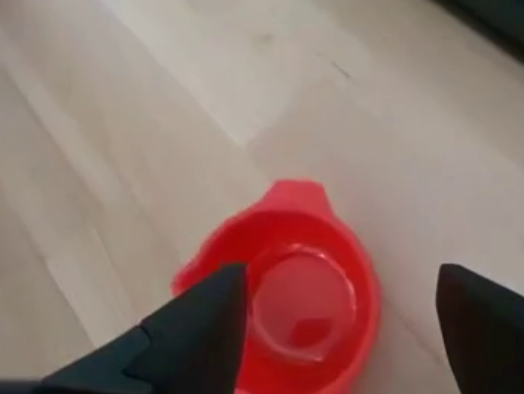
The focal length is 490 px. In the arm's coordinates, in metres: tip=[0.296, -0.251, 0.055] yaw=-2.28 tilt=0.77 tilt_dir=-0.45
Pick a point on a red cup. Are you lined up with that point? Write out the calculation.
Red cup: pixel (312, 281)
Where the gripper would land, going straight down: (366, 327)
Error right in the picture ≈ -0.018 m
Error up in the picture ≈ 0.016 m
Picture right, in the arm's axes = (cos(yaw), sin(yaw)) = (cos(-2.28), sin(-2.28)) = (-0.651, -0.759)
Picture up, in the arm's axes = (-sin(yaw), cos(yaw)) = (0.759, -0.651)
Move = error right × picture right + error up × picture up = -0.018 × (-0.651, -0.759) + 0.016 × (0.759, -0.651) = (0.024, 0.003) m
New position = tip + move = (0.296, -0.251) + (0.024, 0.003) = (0.320, -0.248) m
Distance to move = √(0.024² + 0.003²) = 0.024 m
Lined up (within 0.02 m)? 0.024 ≥ 0.02, so no
